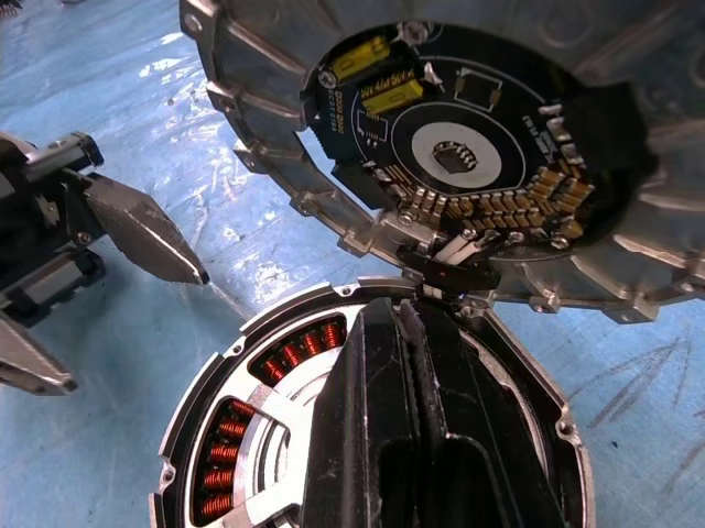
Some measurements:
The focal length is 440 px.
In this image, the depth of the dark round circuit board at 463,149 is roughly 7.5 centimeters.
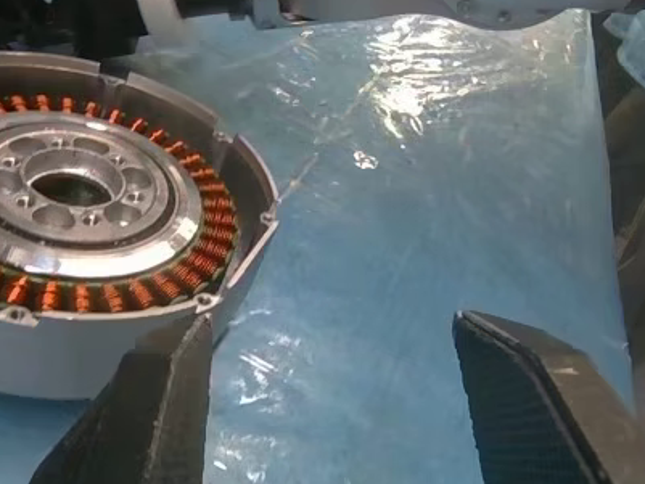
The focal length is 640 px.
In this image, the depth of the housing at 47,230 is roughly 12.1 centimeters.
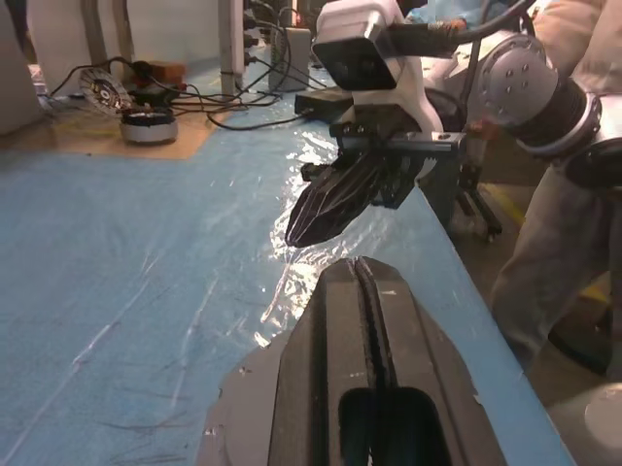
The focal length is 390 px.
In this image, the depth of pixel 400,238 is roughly 40.8 centimeters.
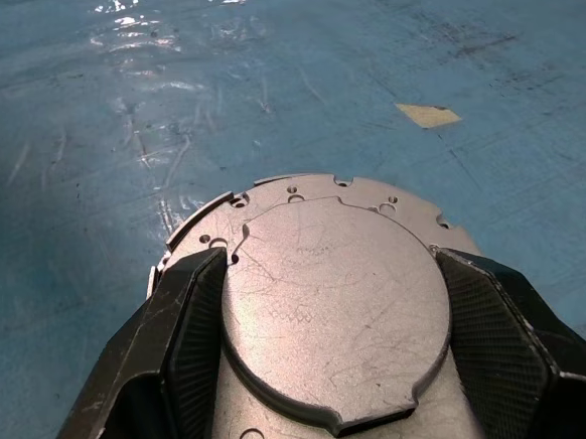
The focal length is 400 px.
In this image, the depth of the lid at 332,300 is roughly 9.2 centimeters.
